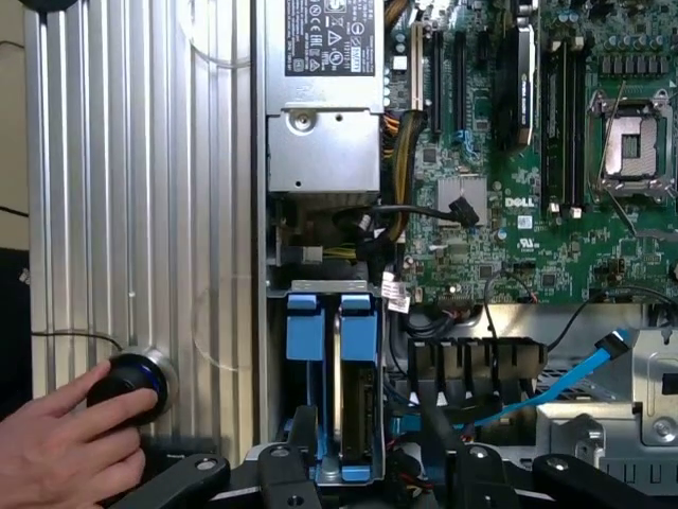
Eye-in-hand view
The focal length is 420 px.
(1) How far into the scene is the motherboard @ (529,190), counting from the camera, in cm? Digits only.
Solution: 38.2
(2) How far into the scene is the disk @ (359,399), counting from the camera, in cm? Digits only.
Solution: 25.4
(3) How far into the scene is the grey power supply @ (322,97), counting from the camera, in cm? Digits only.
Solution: 23.3
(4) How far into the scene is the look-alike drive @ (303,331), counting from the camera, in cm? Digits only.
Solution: 24.8
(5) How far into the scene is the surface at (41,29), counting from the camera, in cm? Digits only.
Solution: 40.4
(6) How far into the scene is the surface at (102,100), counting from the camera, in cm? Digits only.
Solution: 40.5
